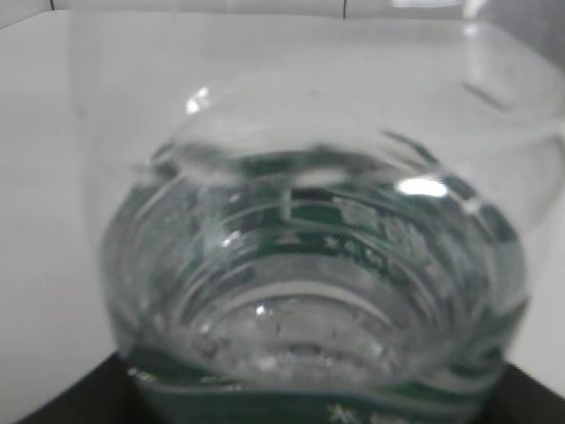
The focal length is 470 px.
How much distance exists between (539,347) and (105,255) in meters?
0.176

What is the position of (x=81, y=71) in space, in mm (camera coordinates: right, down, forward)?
(-186, -130, 440)

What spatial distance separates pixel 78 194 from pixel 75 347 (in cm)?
10.8

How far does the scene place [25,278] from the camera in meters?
0.196

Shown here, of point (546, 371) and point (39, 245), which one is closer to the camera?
point (546, 371)

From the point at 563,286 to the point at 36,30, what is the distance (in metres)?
0.591

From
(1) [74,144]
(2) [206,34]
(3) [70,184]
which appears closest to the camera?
(3) [70,184]

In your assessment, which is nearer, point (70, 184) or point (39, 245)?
point (39, 245)

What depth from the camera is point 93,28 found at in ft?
1.880

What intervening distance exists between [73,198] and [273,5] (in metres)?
0.527

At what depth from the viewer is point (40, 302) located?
0.609 feet

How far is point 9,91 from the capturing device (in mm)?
378

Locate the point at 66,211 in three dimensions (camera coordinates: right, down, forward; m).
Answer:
(-0.107, 0.000, 0.238)

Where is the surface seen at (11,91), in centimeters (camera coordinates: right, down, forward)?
(-21.4, -9.6, 37.8)

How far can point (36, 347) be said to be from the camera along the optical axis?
0.550 feet

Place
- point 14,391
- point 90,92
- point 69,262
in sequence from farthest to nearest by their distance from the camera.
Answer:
point 90,92 > point 69,262 > point 14,391

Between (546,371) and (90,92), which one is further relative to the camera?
(90,92)

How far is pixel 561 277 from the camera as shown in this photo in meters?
0.203

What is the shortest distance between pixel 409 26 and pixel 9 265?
23.86 inches

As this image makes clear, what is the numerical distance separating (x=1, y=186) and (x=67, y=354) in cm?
13.4

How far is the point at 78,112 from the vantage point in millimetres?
349

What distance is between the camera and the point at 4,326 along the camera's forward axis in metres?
0.176

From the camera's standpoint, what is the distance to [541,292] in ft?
0.639
